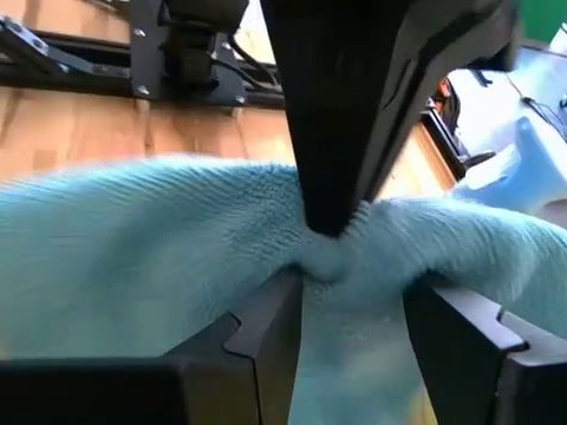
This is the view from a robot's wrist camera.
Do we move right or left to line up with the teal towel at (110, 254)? Left.
